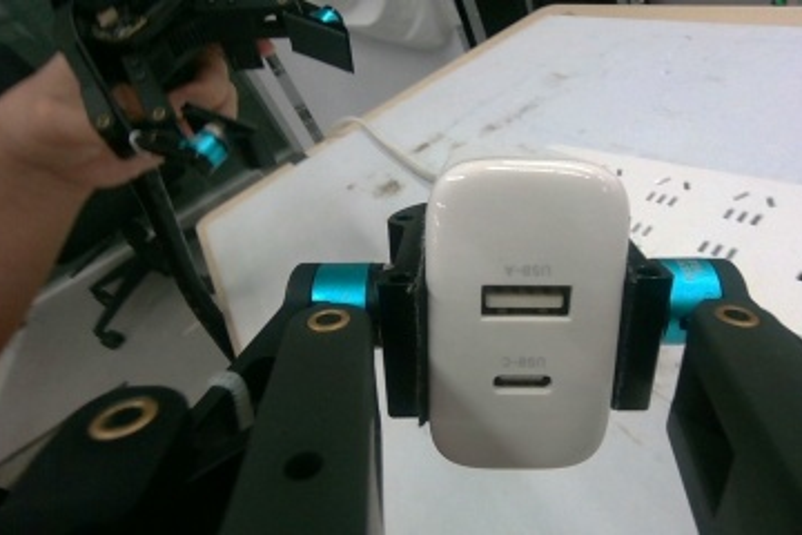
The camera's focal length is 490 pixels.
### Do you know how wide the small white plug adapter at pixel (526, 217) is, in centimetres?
3.4 centimetres

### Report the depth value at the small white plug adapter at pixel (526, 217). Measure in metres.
0.082 metres

